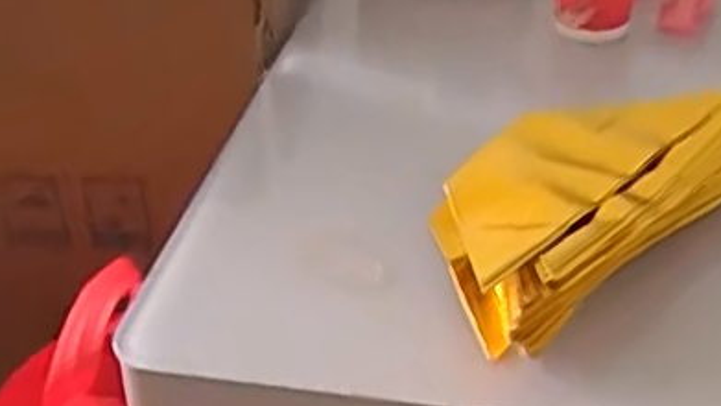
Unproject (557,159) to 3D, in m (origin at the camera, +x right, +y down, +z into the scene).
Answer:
(0.102, -0.022, 0.550)

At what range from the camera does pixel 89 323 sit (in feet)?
1.87

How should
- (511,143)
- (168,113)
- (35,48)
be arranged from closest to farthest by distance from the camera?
(511,143) < (35,48) < (168,113)

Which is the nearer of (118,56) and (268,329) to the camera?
(268,329)

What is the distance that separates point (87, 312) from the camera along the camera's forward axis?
57.2 cm

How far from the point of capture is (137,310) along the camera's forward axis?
0.55 m

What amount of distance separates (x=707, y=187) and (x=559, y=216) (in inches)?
3.86

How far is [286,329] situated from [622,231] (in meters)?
0.17

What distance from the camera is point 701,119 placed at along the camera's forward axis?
1.945 feet

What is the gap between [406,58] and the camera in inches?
36.74

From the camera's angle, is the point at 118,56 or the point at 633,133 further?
the point at 118,56

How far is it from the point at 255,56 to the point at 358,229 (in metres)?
0.26

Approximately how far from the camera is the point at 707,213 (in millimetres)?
568

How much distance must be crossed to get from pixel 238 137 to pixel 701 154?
0.28 metres

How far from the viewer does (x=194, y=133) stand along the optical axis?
85.8 centimetres

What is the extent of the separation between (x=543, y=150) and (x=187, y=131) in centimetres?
37.8

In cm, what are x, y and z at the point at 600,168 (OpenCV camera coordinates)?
(12.5, -1.8, 55.3)

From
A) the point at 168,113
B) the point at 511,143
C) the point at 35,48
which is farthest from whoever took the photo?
the point at 168,113

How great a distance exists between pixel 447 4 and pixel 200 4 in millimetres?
265

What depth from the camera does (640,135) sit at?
581 millimetres

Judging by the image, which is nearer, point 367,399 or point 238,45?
point 367,399

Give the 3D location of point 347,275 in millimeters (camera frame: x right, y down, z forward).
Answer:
(-7, 38, 558)

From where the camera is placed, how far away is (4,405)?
631 millimetres
